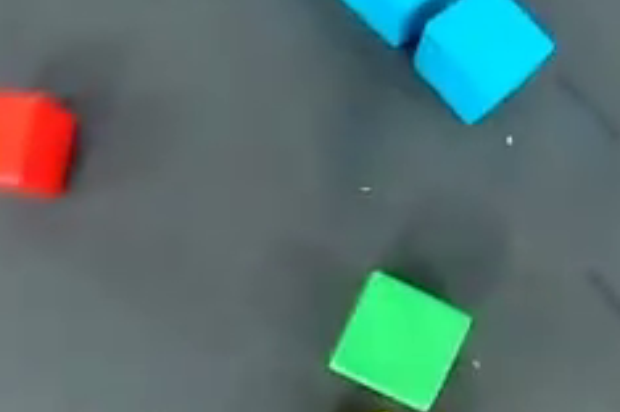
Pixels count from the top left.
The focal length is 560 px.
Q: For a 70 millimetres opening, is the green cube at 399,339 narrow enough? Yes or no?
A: yes
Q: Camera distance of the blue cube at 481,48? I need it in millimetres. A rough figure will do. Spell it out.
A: one hundred fifty-one millimetres
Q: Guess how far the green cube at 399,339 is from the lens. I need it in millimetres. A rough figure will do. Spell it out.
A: one hundred forty-six millimetres
